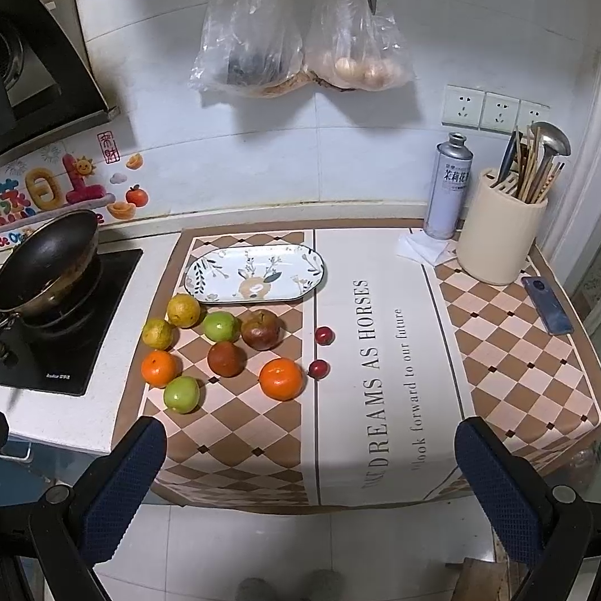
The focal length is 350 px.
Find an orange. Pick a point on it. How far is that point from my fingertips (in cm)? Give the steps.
Where the fingertips would meet: at (312, 415), depth ~ 12.9 cm
Orange: at (279, 378), depth ~ 49.8 cm
Ahead = object depth - fingertip depth = 49.8 - 12.9 = 36.9 cm
Right of the fingertips ~ -4.5 cm
Down from the fingertips ~ 4.9 cm
Distance = sqrt(ahead**2 + right**2 + down**2) = sqrt(36.9**2 + (-4.5)**2 + 4.9**2) = 37.5 cm
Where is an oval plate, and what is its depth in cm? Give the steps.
Pixel: (270, 274)
Edges: (184, 277), (323, 270)
Apparent size = sqrt((323 - 184)**2 + (277 - 270)**2) = 139 px
Physical size ~ 28.0 cm
Depth = focal length * physical size / apparent size = 350 * 28.0 / 139 = 70.5 cm
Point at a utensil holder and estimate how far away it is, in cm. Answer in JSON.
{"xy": [502, 225], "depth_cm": 55.1}
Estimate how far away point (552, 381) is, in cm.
50.1
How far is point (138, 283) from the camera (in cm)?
70.6
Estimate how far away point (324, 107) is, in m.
0.598
